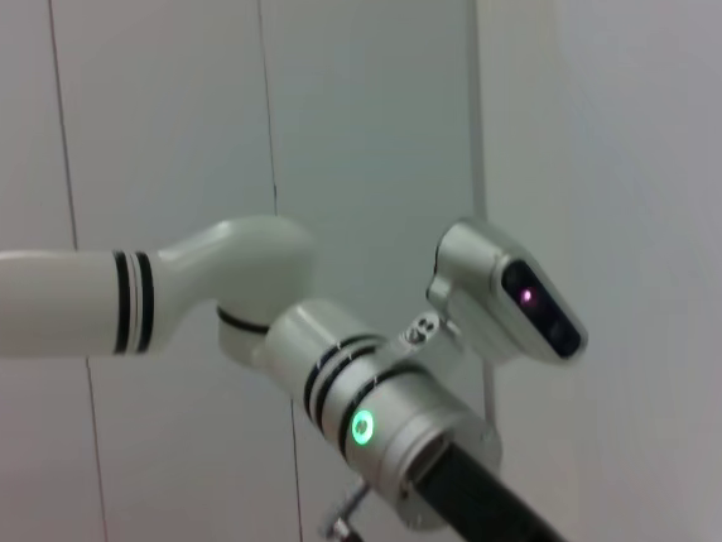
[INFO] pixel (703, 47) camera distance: 0.6 m
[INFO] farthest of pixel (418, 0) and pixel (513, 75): pixel (418, 0)
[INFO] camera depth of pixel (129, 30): 1.3 m
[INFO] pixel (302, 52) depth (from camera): 1.3 m
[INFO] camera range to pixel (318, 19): 1.3 m
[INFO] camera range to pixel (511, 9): 0.9 m
